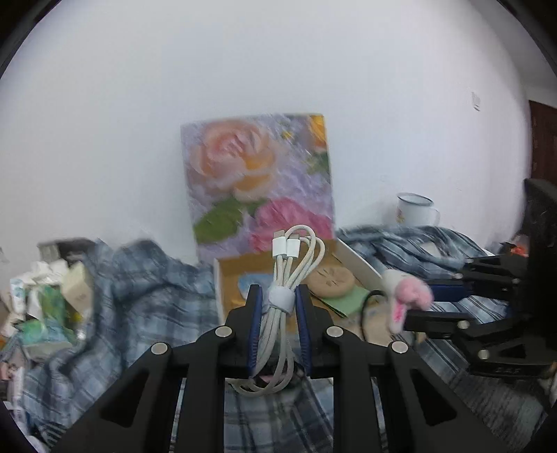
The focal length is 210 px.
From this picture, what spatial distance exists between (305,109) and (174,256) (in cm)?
45.0

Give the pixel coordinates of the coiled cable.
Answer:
[284,296]

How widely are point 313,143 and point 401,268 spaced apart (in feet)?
1.012

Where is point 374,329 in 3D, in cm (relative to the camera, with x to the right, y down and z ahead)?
(13.2, 13.0, 25.2)

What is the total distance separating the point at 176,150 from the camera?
14.73 inches

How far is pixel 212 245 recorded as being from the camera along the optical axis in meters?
0.409

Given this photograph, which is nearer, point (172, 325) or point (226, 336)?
point (226, 336)

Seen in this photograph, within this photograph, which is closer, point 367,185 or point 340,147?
point 340,147

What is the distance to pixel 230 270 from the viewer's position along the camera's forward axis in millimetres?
368

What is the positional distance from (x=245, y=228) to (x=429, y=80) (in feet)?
2.559

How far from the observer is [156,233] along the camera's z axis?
42.8cm

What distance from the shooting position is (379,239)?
40.9cm

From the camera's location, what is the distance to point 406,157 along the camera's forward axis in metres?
0.533

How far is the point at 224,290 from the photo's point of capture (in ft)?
1.095

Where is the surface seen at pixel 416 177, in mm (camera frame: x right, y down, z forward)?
(448, -188, 571)

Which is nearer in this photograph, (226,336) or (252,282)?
(226,336)

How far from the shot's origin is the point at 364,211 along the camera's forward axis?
56.4 centimetres

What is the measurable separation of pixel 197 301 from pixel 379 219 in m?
0.538
